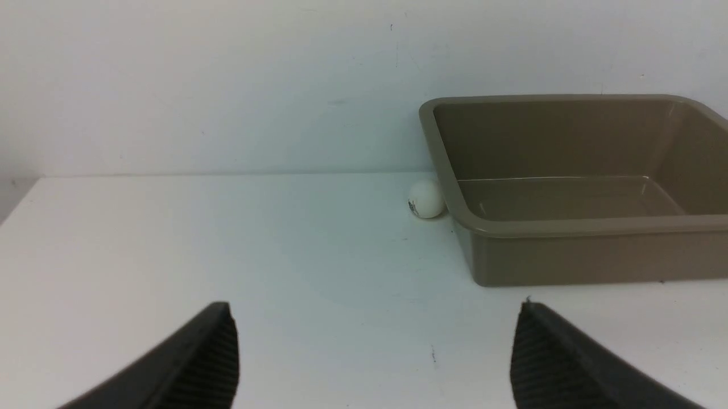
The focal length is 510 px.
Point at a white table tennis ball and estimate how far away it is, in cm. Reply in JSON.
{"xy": [425, 199], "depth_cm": 51.6}
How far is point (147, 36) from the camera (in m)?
0.50
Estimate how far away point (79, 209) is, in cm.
53.7
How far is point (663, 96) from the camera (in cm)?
56.4
